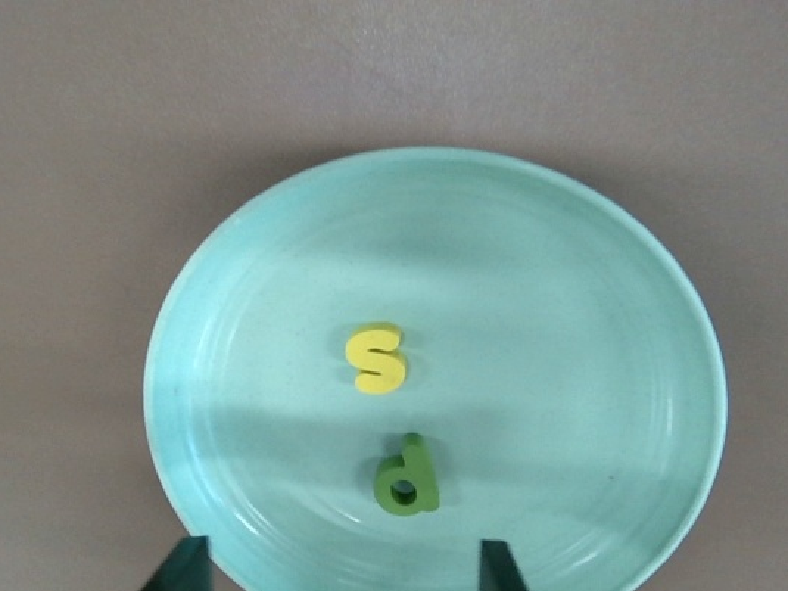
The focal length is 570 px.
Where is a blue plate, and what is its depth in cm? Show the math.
Location: (561, 394)
Endpoints: (162, 483), (704, 311)
Apparent size = √((704 - 162)² + (483 - 311)²) = 569 px
Actual size ≈ 19.5 cm
Distance = focal length · actual size / apparent size = 570 · 19.5 / 569 = 19.5 cm
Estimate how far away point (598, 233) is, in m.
0.174
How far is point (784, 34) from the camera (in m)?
0.163
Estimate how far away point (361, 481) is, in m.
0.233
